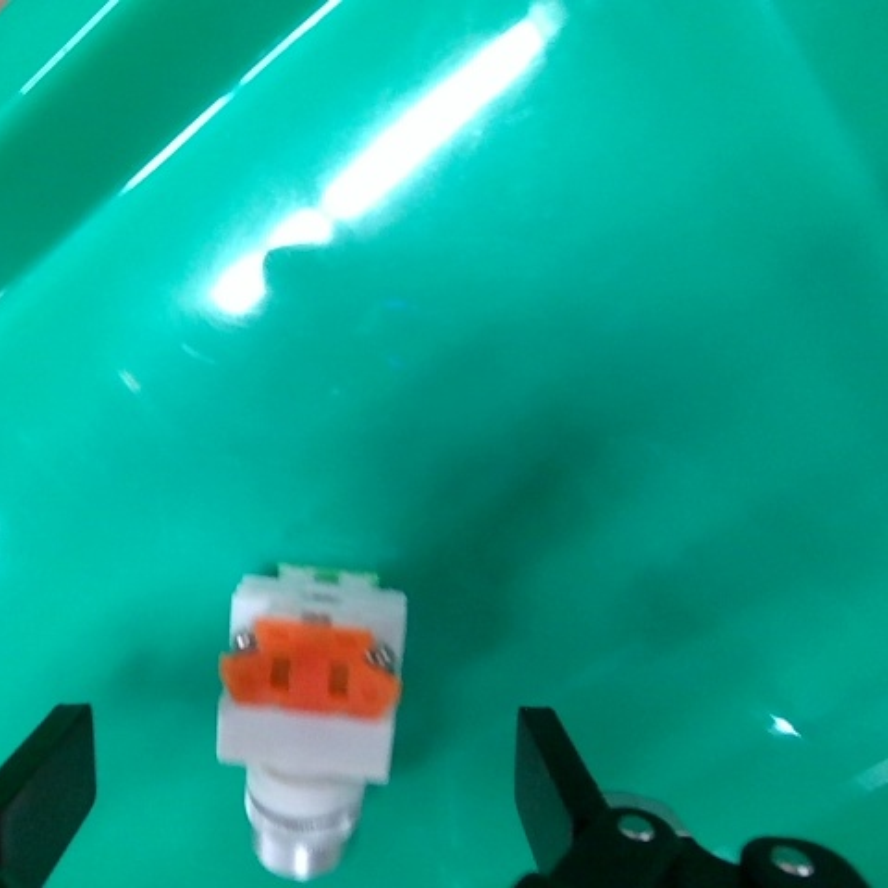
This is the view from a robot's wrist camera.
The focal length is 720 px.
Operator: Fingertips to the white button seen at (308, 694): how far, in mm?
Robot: 29 mm in a straight line.
